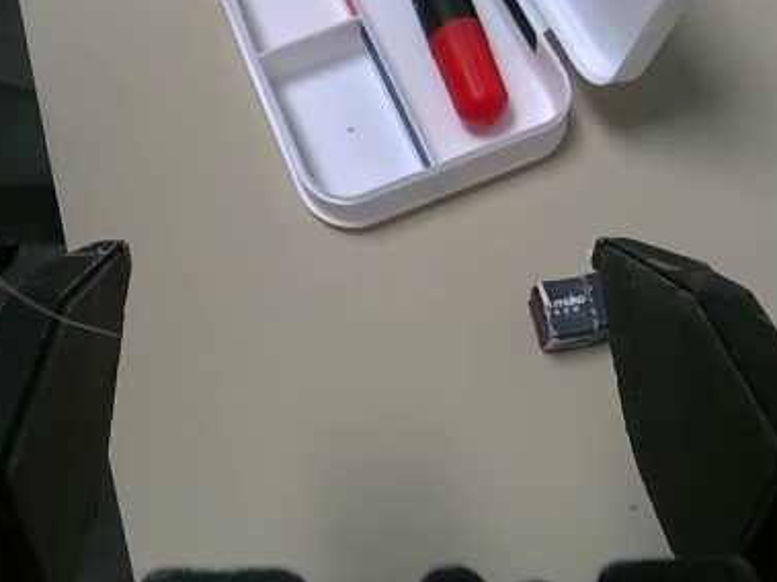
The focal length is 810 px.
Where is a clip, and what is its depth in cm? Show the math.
Position in the image: (573, 310)
Edges: (561, 279), (575, 348)
Apparent size = sqrt((575 - 561)**2 + (348 - 279)**2) = 70 px
Actual size ~ 1.9 cm
Depth = focal length * actual size / apparent size = 810 * 1.9 / 70 = 22.0 cm
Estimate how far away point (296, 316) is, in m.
0.235
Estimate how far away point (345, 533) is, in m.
0.208
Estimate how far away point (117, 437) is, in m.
0.227
